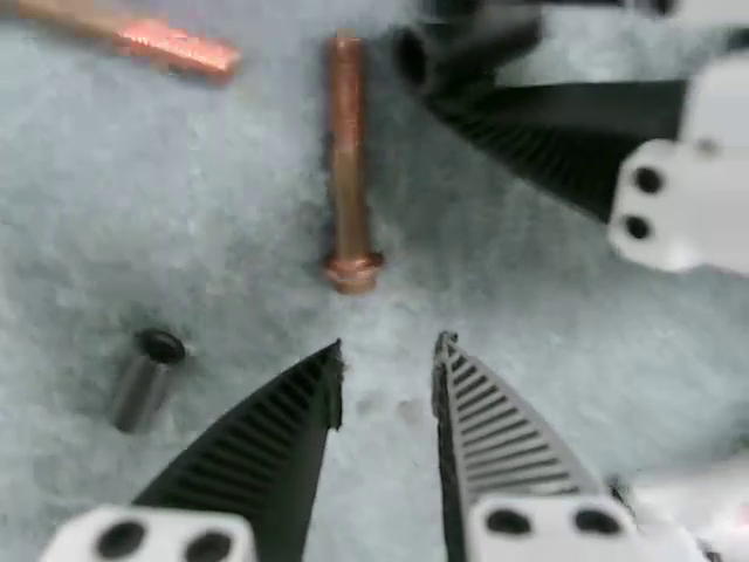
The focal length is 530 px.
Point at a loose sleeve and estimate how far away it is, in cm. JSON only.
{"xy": [146, 375], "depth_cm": 18.6}
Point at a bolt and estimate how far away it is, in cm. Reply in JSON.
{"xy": [345, 153], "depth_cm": 15.7}
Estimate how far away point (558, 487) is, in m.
0.080
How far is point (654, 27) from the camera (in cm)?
14.6
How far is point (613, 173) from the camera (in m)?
0.110
